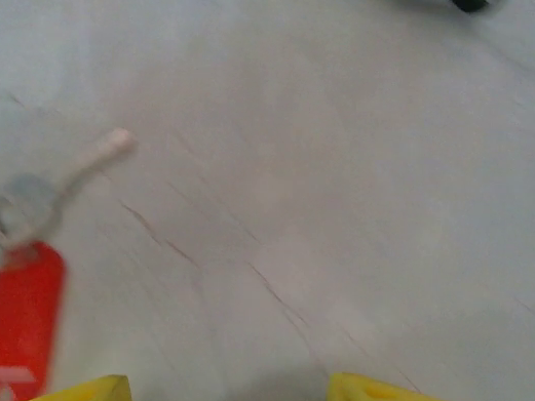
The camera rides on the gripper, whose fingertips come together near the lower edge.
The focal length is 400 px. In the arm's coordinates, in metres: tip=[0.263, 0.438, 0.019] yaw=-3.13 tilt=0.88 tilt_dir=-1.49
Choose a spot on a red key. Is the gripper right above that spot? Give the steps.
Red key: pixel (15, 342)
Spot straight below the gripper: (230, 396)
Gap right in the image ≈ -0.057 m
Gap up in the image ≈ 0.015 m
Image right, in the arm's axes = (cos(yaw), sin(yaw)) = (cos(-3.13), sin(-3.13)) = (-1.000, -0.012)
Image up, in the arm's axes = (-sin(yaw), cos(yaw)) = (0.012, -1.000)
Move = gap right · image right + gap up · image up = -0.057 · (-1.000, -0.012) + 0.015 · (0.012, -1.000) = (0.057, -0.014) m
Target = tip + move = (0.263, 0.438) + (0.057, -0.014) = (0.320, 0.424) m
Distance to move = √(0.057² + (-0.014)²) = 0.059 m
Lined up (within 0.02 m)? 0.059 ≥ 0.02, so no
